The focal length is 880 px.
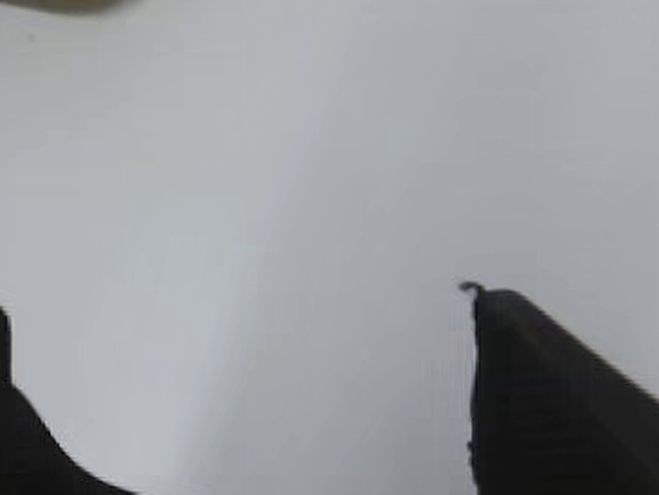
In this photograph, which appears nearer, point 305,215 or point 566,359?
point 566,359

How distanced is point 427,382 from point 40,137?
190 mm

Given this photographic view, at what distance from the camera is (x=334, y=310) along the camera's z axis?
356 mm

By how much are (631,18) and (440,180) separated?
0.111 m

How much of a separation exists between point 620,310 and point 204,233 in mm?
166

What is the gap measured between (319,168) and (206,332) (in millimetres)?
82

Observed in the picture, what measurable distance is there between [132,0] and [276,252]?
13.3 cm

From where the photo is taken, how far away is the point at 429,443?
1.132ft

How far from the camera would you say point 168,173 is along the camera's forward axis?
0.367m

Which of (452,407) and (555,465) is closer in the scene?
(555,465)

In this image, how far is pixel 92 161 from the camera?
0.367 m

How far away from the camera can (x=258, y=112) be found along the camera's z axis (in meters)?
0.374

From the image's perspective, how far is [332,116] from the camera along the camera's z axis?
0.374 meters

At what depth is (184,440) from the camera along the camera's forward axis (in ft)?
1.122

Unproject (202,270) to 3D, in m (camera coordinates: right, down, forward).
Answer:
(-0.052, 0.010, 0.358)

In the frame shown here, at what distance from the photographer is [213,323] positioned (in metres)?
0.353

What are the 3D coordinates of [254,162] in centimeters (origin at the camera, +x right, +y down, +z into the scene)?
(-3.1, -3.6, 36.9)

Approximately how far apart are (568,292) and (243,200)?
134 millimetres

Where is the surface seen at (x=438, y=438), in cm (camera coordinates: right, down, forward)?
(4.0, 7.2, 34.6)

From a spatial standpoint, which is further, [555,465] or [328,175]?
[328,175]

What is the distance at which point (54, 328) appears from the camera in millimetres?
350
